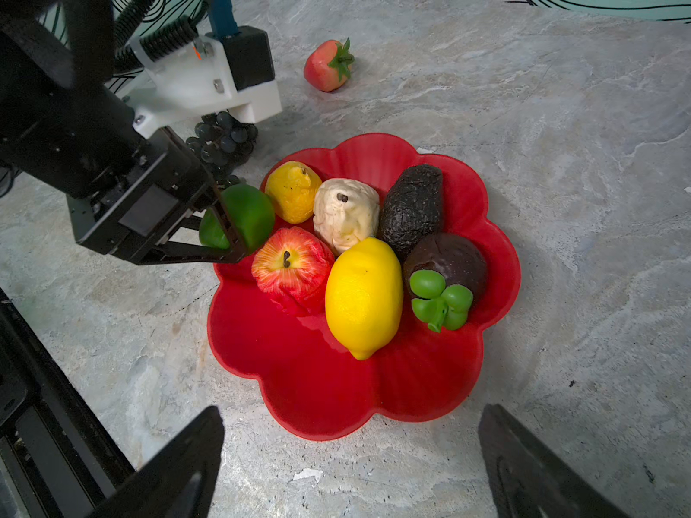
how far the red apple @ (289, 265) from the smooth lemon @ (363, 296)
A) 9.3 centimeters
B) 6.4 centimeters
B
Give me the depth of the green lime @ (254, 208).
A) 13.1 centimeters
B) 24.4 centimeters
B
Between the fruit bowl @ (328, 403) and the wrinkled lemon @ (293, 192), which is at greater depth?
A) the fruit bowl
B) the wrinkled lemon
B
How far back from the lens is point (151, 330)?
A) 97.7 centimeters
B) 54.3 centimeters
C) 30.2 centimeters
C
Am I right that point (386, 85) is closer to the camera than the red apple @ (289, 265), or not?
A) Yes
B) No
B
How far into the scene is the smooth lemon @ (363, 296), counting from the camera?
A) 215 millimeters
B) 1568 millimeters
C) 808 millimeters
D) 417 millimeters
A
